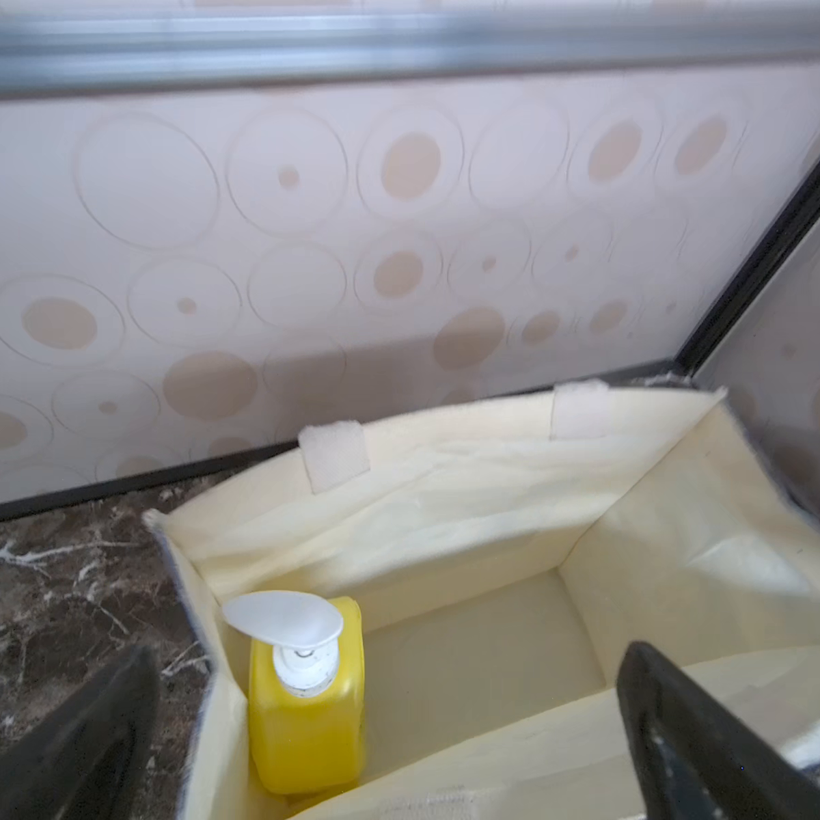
Operator: Find the left/right offset of the yellow pump bottle at (304, 702) relative to the tips of the gripper. Give it in centimetres. Answer in JSON. Positive means left.
Robot: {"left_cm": 4.5}
Operator: How much does the wrist need to advance for the fingertips to be even with the yellow pump bottle at (304, 702), in centimetres? Answer in JSON.
Robot: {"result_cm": 9.3}
Operator: Which way, up or down in its own camera frame, should the end effector shift to point directly at the yellow pump bottle at (304, 702)? Answer in JSON.
Robot: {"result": "down"}
